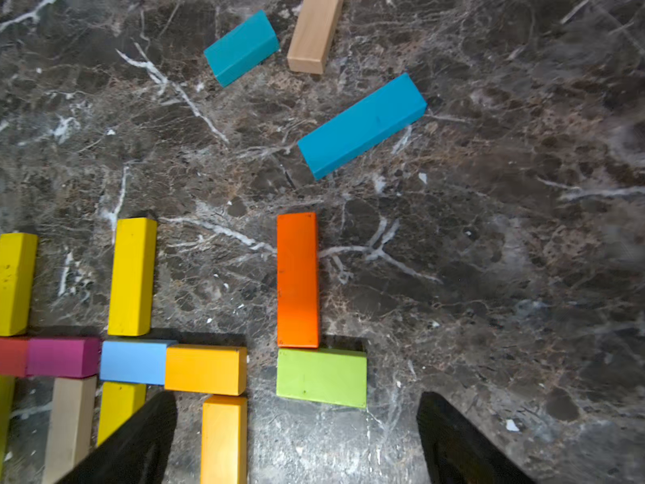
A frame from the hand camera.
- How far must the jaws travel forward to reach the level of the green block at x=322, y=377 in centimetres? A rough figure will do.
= 6
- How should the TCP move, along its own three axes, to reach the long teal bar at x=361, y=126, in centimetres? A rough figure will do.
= right by 5; up by 7; forward by 15
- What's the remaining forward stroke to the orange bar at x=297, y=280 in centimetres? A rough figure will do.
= 10
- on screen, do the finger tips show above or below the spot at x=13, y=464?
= above
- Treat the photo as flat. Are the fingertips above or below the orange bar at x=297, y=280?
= below
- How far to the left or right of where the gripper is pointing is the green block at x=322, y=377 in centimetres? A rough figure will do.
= right by 2
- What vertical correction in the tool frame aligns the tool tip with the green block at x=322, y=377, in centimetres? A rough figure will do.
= down by 6
